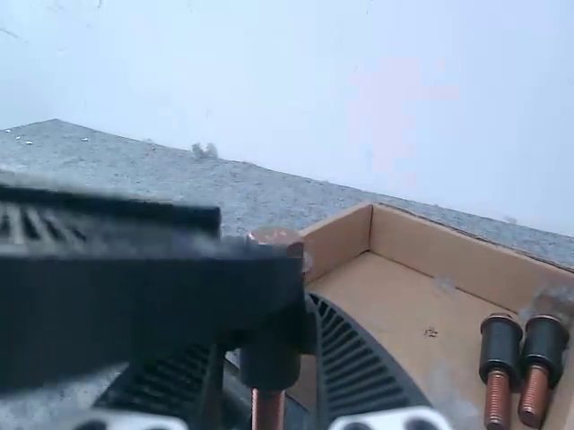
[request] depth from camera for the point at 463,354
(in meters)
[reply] 0.22 m
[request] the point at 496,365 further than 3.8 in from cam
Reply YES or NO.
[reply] YES
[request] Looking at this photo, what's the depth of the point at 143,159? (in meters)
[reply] 0.49 m
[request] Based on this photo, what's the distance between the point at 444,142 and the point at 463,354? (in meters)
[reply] 0.23 m
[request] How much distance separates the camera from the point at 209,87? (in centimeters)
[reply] 49 cm
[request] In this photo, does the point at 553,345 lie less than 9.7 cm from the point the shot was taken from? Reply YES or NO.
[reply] NO
